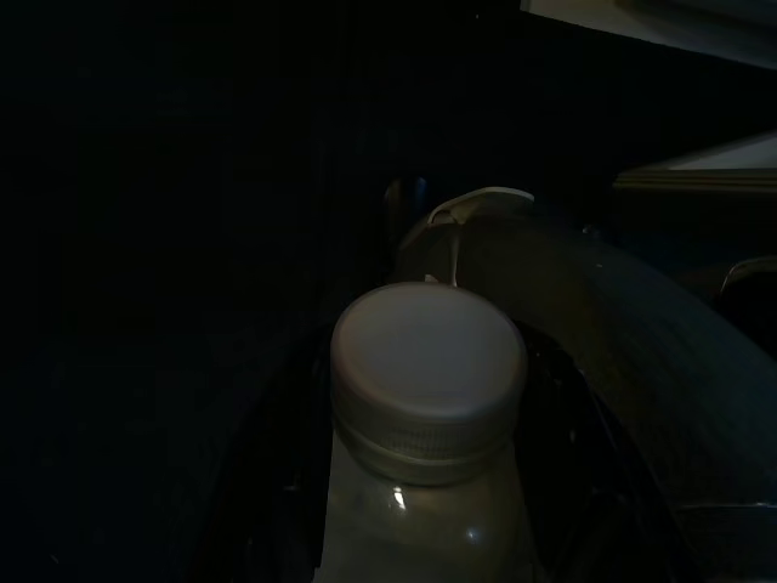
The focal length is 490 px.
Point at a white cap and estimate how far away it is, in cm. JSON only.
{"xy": [430, 361], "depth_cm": 8.7}
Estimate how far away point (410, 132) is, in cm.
52.6
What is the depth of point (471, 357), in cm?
8.7
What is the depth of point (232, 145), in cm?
50.2
